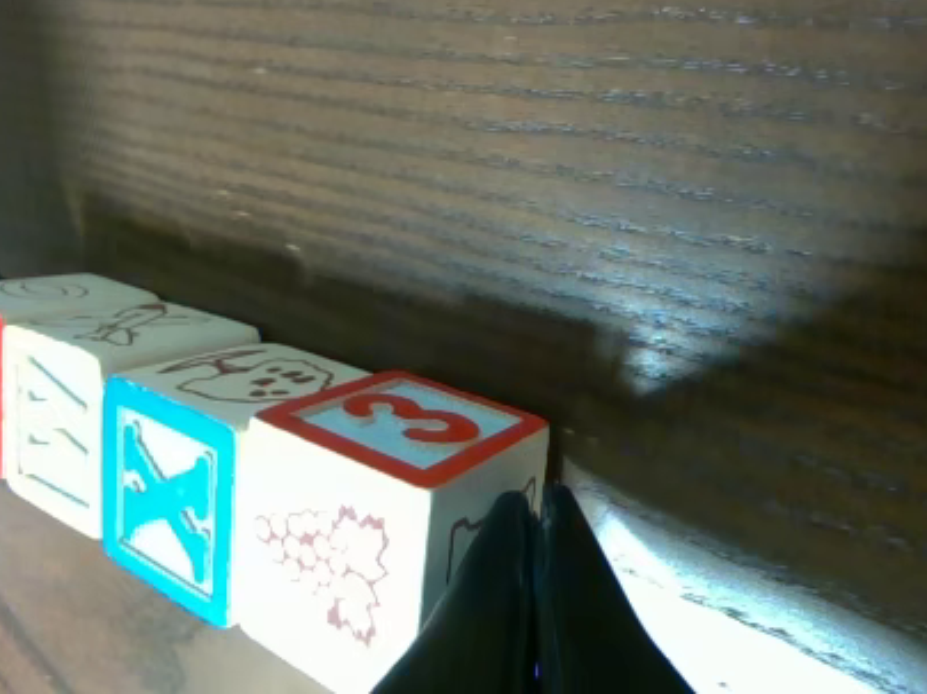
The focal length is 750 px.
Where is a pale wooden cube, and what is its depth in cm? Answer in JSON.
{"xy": [378, 463], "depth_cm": 8.7}
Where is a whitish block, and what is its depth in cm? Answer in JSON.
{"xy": [181, 406], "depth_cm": 10.1}
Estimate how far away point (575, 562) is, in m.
0.07
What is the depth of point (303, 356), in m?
0.12
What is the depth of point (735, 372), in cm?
9.5
